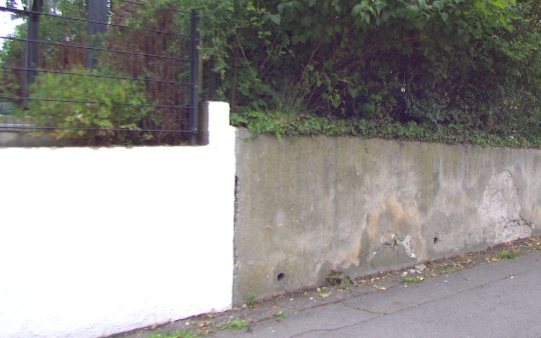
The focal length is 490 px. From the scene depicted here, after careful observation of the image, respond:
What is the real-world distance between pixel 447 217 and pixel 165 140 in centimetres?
382

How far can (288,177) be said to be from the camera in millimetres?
4835

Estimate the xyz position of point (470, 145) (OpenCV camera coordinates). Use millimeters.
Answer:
(2787, -307, 6564)

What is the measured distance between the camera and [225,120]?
176 inches

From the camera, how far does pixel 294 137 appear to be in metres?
4.83

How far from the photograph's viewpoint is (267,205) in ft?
15.3

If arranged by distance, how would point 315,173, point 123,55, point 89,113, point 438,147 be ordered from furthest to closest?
point 438,147, point 315,173, point 123,55, point 89,113

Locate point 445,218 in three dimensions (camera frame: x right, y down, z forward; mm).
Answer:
(2285, 627, 6212)

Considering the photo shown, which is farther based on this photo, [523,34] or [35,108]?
[523,34]

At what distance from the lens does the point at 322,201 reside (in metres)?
5.07

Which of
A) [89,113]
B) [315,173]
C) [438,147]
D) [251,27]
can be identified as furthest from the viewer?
[438,147]

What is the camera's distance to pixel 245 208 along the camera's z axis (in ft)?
14.8

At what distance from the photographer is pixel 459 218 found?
21.0 ft

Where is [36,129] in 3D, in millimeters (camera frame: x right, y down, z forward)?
(-1853, -310, 4165)

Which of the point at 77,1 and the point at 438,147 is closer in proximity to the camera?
the point at 77,1

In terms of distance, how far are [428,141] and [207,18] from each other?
10.6 ft

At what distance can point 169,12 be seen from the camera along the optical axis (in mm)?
4400

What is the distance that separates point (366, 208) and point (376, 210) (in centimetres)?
14

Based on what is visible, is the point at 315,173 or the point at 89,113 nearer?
the point at 89,113

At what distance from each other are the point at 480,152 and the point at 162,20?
468cm

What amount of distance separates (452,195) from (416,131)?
109 cm

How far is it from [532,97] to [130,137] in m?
6.70

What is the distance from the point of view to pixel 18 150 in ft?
11.7
